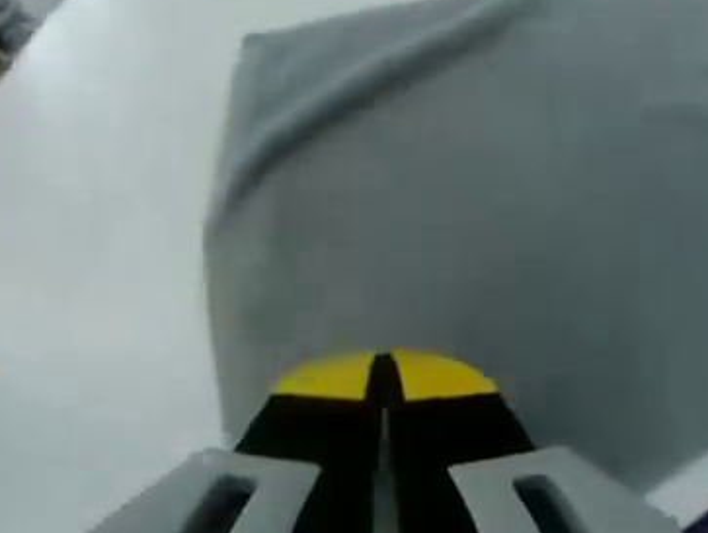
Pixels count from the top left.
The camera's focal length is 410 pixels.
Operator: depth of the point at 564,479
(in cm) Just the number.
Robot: 6.1
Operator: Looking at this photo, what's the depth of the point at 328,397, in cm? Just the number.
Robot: 9.5
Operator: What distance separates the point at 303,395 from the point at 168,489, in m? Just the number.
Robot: 0.042
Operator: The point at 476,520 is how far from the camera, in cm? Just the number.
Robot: 5.6
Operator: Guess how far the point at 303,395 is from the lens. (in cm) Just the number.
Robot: 9.6
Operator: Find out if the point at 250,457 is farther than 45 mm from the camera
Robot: yes
